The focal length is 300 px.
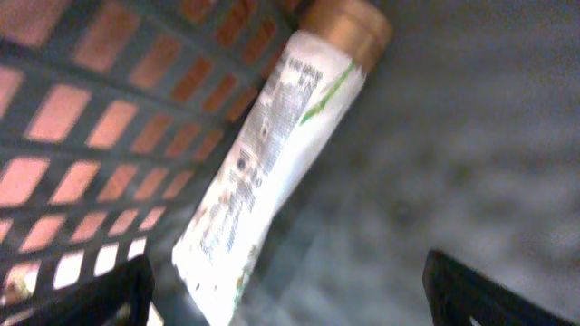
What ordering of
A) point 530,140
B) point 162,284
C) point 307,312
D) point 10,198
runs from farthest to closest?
point 162,284
point 307,312
point 530,140
point 10,198

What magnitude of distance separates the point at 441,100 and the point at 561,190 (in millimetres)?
75

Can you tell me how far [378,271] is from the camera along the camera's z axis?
183 mm

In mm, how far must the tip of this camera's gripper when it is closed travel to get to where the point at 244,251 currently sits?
88

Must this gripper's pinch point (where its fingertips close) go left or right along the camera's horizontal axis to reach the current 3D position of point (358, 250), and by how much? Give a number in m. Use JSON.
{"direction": "right", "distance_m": 0.044}

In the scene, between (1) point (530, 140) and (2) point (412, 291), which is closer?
(1) point (530, 140)

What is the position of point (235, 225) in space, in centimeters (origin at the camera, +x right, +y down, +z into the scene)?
(-3.4, 3.8, 18.0)

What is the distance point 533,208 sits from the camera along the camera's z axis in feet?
0.508

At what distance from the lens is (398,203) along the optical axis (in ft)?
0.587

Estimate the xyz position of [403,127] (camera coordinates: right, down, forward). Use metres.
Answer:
(0.069, -0.022, 0.179)

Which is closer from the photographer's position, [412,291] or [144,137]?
[144,137]

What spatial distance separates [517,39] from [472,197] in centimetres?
9.0

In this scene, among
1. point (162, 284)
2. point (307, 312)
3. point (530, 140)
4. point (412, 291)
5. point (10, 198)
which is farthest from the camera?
point (162, 284)

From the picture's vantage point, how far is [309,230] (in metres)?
0.199

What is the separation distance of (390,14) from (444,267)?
0.160 metres

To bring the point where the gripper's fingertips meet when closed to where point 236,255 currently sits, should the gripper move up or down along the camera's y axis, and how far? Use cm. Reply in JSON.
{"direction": "down", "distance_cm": 2.3}

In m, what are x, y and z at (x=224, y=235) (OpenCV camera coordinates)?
(-0.042, 0.045, 0.185)

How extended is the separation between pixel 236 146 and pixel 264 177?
0.039 metres

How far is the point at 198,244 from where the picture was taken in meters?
0.200

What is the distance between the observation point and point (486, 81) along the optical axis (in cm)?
16.3

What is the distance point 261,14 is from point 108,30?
70mm

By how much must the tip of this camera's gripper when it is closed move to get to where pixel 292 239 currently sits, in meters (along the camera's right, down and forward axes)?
(0.002, 0.018, 0.108)

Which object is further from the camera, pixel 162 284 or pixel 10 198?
pixel 162 284

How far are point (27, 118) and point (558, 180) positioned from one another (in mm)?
241

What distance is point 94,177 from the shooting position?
148 mm

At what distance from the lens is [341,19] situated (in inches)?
5.75

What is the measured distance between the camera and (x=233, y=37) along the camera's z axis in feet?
0.470
